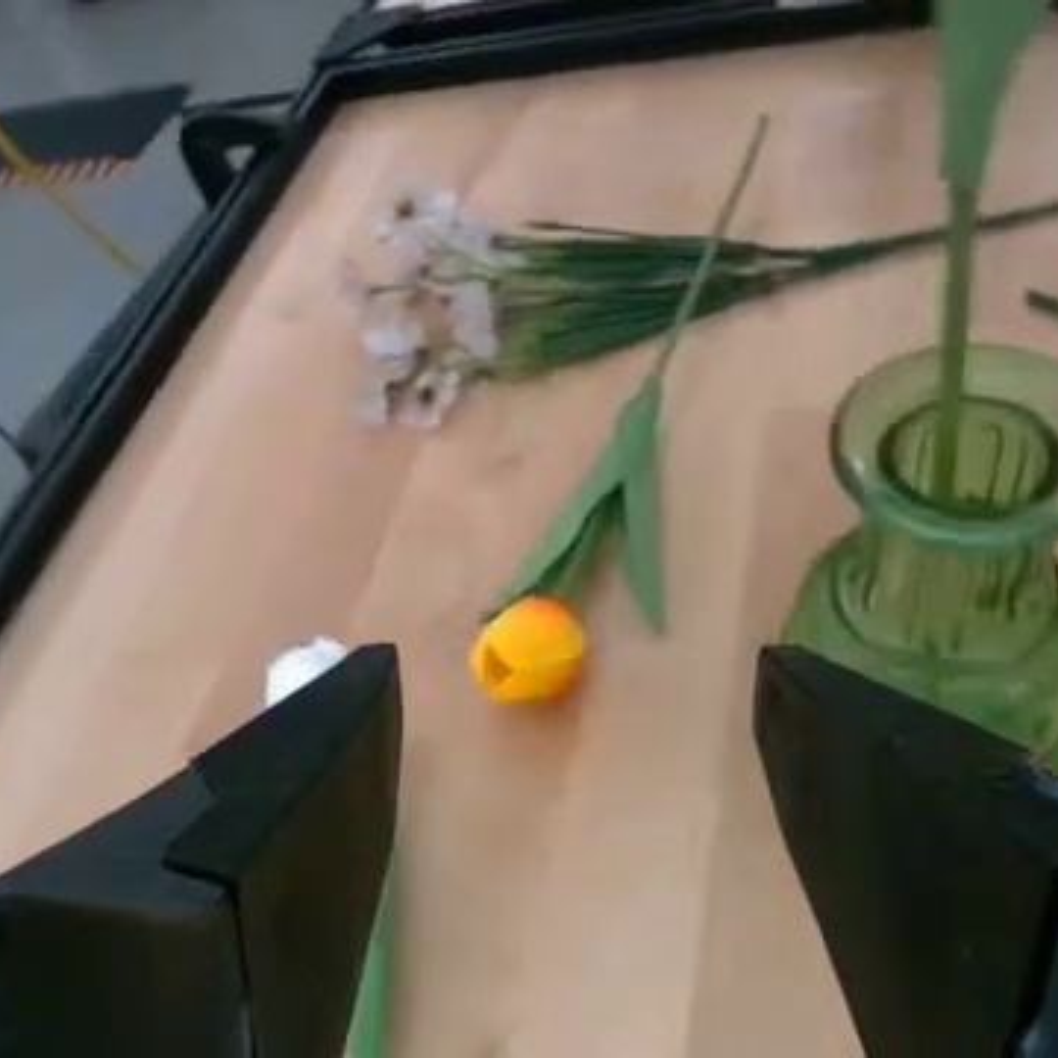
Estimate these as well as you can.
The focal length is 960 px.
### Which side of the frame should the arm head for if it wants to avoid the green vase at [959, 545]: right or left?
left

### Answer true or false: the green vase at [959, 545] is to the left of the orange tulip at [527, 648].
false

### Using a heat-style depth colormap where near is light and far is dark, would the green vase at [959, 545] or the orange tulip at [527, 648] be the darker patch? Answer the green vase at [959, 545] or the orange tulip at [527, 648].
the orange tulip

